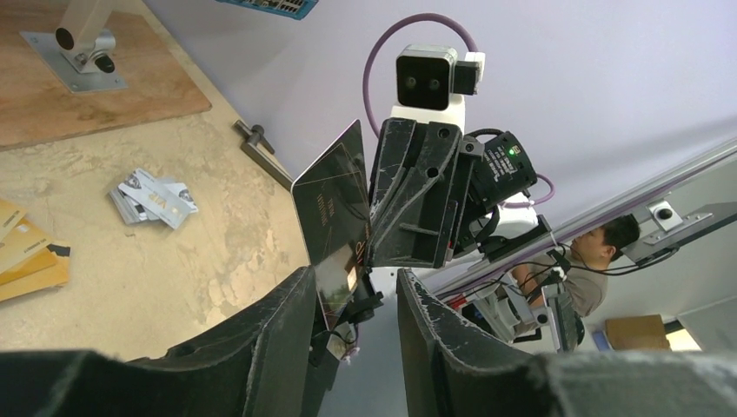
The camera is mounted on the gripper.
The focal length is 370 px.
Estimate depth: pixel column 95, row 155. Give it in cm.
Approx. 52.2 centimeters
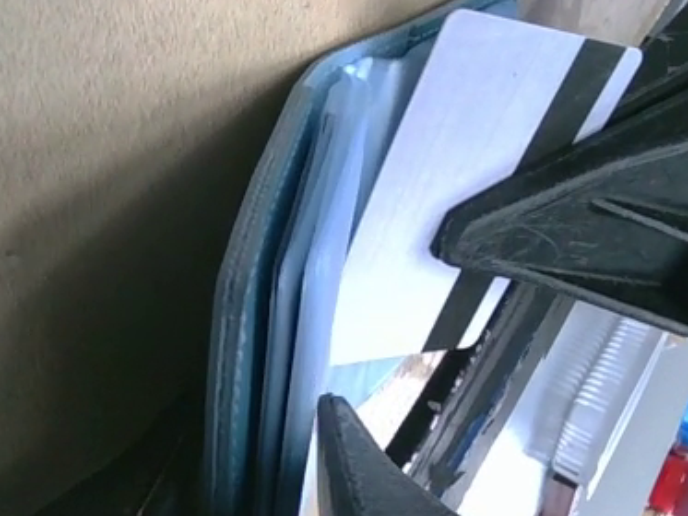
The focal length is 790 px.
Estimate depth: pixel column 34, row 17. Give it in cm.
Approx. 8.7 centimeters
